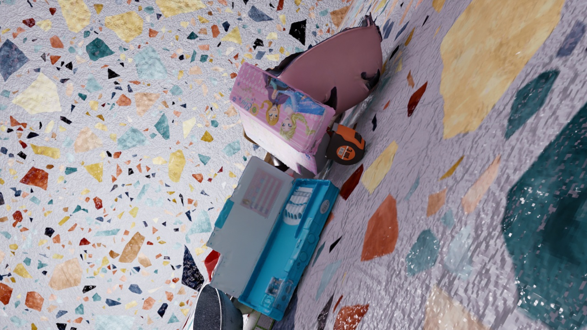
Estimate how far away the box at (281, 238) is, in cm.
68.4
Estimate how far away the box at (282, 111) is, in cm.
72.7
